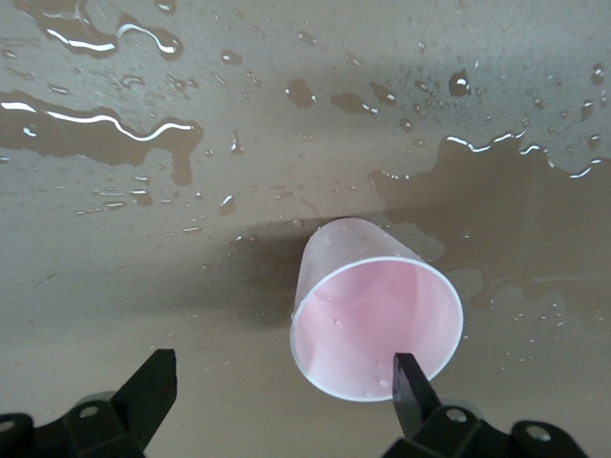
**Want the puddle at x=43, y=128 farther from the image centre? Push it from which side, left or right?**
right

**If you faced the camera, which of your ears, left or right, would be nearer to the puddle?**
right

